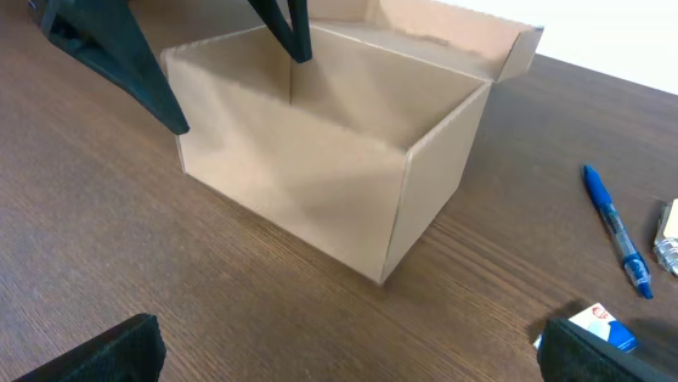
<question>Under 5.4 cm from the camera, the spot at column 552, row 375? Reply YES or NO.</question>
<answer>NO</answer>
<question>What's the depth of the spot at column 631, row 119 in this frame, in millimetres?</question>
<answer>Roughly 437 mm from the viewpoint.</answer>
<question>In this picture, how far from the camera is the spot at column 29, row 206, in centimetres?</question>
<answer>Looks like 32.2 cm.</answer>
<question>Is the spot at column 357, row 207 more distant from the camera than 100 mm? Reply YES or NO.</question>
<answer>YES</answer>
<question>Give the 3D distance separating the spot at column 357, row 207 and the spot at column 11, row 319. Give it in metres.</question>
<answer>I get 0.227 m.</answer>
